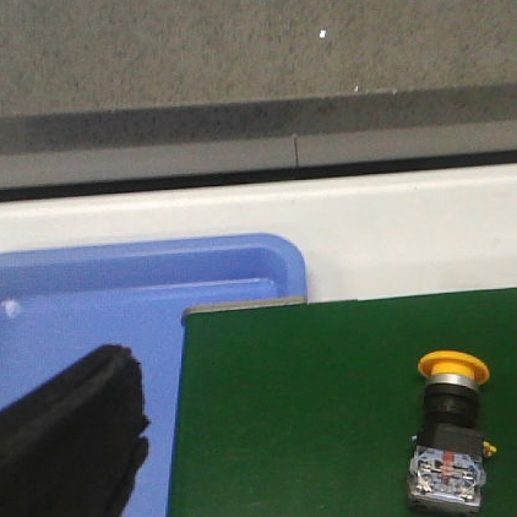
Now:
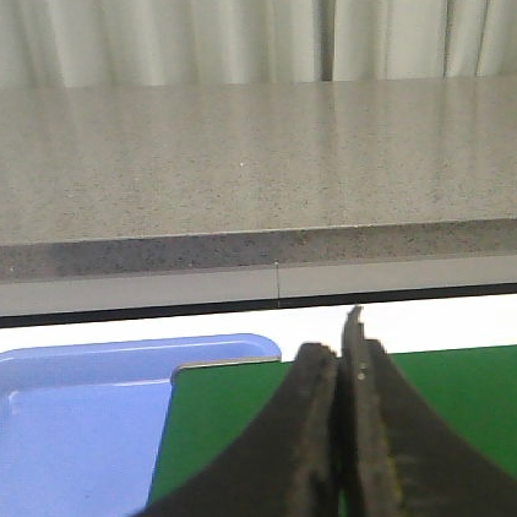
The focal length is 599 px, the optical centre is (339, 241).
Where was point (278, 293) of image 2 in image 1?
[297, 163]
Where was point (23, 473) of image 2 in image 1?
hidden
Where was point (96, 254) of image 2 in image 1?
[72, 128]
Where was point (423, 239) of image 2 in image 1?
[478, 104]
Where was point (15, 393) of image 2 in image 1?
[10, 303]
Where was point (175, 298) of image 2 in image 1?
[176, 169]
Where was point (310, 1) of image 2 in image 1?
out of view
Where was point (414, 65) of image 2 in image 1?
out of view
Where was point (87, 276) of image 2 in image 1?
[67, 151]
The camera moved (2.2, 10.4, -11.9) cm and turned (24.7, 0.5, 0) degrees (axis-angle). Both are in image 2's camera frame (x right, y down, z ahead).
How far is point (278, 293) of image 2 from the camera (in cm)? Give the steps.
Match in image 1: (297, 163)
Lens distortion: small
Without the rotation = (297, 163) rotated by (-24.7, -0.5, 0) degrees = (290, 427)
Disparity in y = 427 - 293 = 134 px
Pixels from centre = 427 - 241 = 186 px
Depth = (focal length · move down - pixels from centre · move ahead) / disparity = (599 · 10.4 - 186 · (-11.9)) / 134 = (6229.6 - (-2213.4)) / 134 = 8443 / 134 = 63.0 cm
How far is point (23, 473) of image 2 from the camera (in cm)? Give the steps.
Match in image 1: hidden, so can't triangulate
Depth ≈ 44.7 cm
